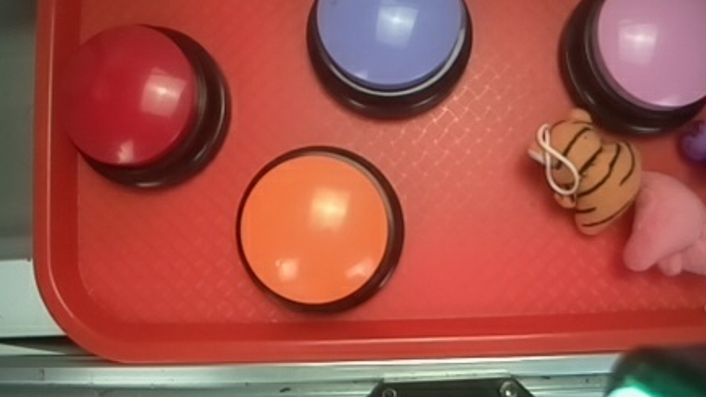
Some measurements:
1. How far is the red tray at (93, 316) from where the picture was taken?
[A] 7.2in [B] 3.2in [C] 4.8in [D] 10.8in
[D]
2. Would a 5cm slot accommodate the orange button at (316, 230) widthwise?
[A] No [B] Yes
[A]
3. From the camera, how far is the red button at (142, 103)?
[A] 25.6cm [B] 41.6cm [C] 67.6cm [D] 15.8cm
[A]
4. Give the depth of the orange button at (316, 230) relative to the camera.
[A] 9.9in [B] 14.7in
[A]
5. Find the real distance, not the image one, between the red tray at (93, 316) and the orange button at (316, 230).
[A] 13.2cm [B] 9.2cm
[A]
